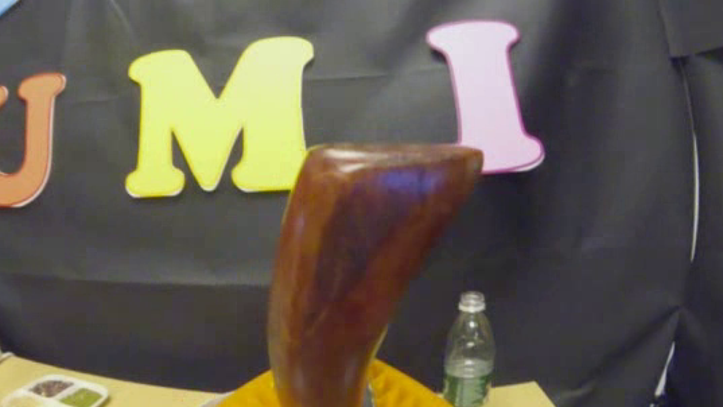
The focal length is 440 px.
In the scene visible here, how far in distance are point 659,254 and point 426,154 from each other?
85.7 cm

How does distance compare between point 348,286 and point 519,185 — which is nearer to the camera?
point 348,286

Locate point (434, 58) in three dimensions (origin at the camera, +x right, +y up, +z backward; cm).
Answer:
(13.2, 28.9, -71.6)

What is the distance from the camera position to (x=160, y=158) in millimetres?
711

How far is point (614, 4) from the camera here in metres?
0.689

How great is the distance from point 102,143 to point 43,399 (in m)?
0.538

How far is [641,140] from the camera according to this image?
0.688m

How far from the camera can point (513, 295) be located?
28.21 inches

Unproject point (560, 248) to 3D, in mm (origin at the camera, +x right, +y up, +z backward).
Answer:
(357, -93, -708)

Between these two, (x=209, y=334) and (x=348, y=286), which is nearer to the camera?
(x=348, y=286)

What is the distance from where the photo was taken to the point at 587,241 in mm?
705

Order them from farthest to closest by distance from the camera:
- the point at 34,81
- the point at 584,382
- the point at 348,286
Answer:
the point at 584,382 → the point at 34,81 → the point at 348,286

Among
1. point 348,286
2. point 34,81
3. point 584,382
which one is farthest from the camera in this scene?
point 584,382

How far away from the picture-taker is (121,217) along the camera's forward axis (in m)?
0.704

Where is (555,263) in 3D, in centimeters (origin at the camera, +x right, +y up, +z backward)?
(34.9, -12.3, -71.0)

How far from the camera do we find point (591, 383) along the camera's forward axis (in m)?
0.734

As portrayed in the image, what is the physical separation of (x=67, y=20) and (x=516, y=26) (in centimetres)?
89.6

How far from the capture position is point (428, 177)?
72mm

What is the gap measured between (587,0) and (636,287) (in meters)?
0.650

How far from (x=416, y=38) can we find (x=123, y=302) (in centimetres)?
77.6

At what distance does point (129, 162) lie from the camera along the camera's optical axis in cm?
70.7

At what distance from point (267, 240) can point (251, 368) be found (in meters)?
0.274

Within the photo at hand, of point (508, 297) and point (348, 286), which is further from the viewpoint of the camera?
point (508, 297)
